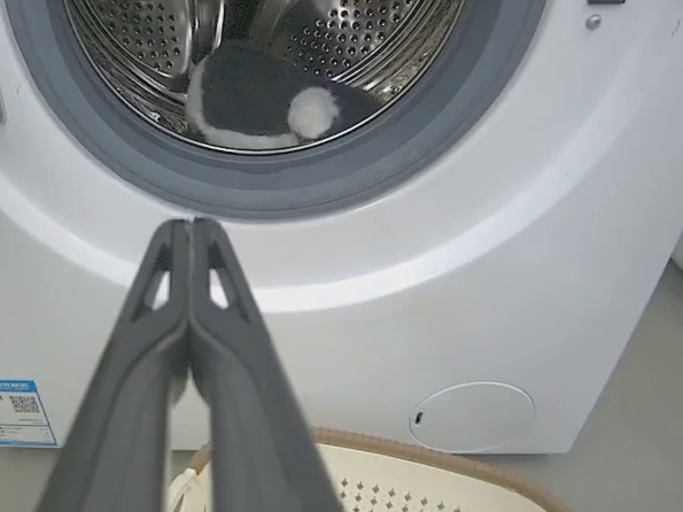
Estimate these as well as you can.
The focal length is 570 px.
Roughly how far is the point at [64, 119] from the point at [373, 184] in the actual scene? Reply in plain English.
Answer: I'd say 23.1 centimeters.
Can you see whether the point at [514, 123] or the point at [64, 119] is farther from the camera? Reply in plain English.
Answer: The farther one is the point at [514, 123].
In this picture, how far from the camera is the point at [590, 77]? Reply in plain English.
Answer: The depth is 40.6 centimeters.
